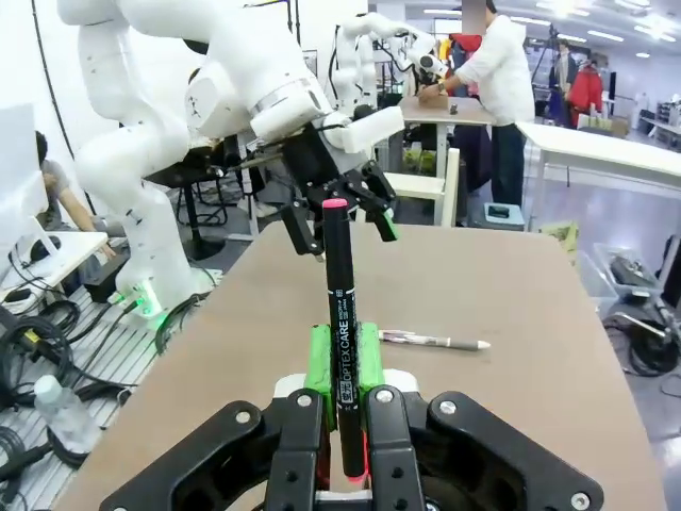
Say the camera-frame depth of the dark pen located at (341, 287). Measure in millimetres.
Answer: 123 millimetres
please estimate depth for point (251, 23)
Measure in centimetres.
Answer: 37.4 centimetres
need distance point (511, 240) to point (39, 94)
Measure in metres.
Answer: 2.609 metres
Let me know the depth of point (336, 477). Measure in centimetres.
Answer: 31.0 centimetres
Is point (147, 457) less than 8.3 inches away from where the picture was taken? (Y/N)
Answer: N
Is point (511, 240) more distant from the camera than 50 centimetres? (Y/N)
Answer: Y
